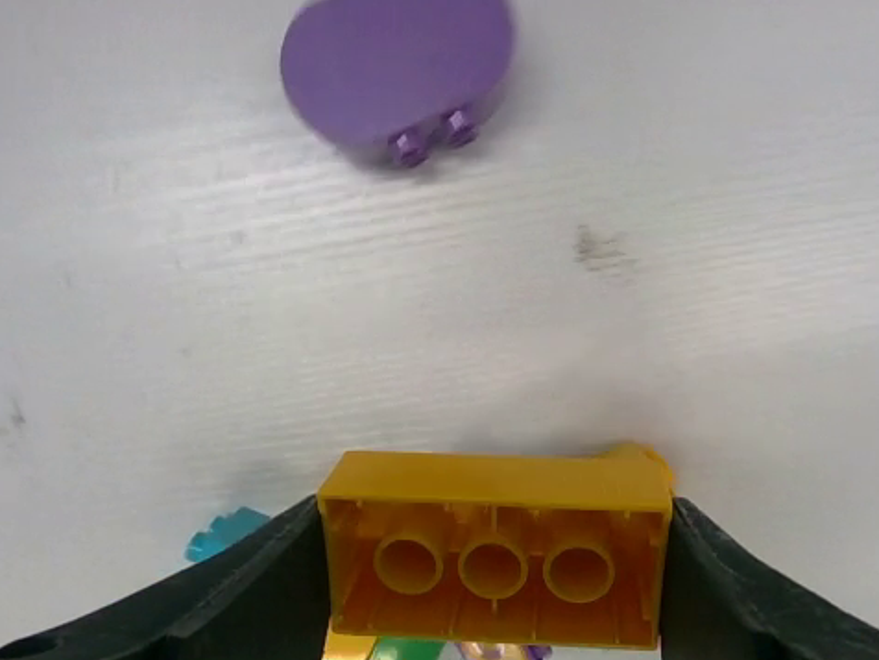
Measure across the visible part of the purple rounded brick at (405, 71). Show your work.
Real span ≈ 5.6 cm
Edges: (283, 71), (506, 71)
Span in the image = 506 - 283 = 223 px
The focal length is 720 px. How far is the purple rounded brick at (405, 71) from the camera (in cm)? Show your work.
Distance from the camera = focal length × real span / span in the image = 720 × 5.6 / 223 = 18.1 cm
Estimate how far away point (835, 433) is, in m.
0.23
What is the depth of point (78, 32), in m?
0.20
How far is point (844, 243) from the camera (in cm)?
22.3
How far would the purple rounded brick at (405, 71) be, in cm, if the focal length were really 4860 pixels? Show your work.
Distance from the camera = focal length × real span / span in the image = 4860 × 5.6 / 223 = 122.0 cm
